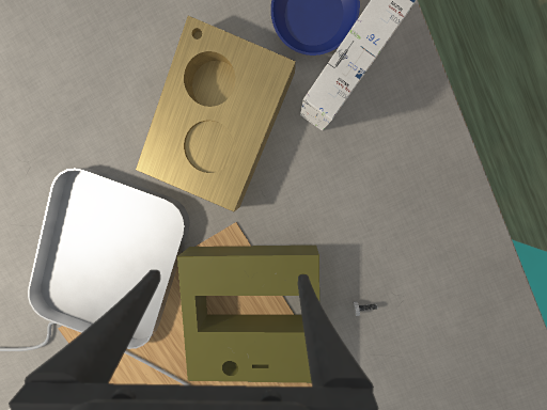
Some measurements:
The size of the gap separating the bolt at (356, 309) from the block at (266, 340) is 3.8 centimetres.
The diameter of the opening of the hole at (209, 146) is 4.7 centimetres.
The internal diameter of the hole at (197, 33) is 0.9 centimetres.
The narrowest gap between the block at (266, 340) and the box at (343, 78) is 11.6 centimetres.
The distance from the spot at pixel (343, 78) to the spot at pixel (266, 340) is 24.2 centimetres.
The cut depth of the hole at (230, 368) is 1.1 centimetres.
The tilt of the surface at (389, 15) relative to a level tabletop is 0 degrees.
